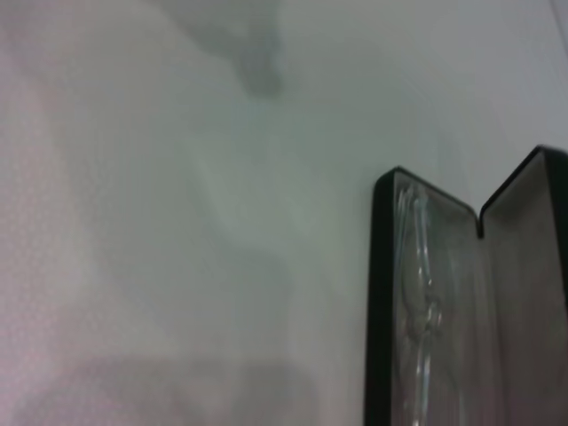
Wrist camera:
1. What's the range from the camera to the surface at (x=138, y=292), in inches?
7.2 inches
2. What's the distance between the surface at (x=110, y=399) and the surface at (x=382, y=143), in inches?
7.8 inches
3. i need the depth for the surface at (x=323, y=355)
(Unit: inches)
8.7 inches
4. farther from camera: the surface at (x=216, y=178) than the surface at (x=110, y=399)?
yes
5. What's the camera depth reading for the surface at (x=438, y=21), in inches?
15.9 inches
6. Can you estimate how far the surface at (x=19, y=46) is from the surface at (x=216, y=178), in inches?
3.3 inches
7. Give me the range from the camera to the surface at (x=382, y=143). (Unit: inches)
11.9 inches
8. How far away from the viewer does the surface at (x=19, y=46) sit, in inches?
7.6 inches
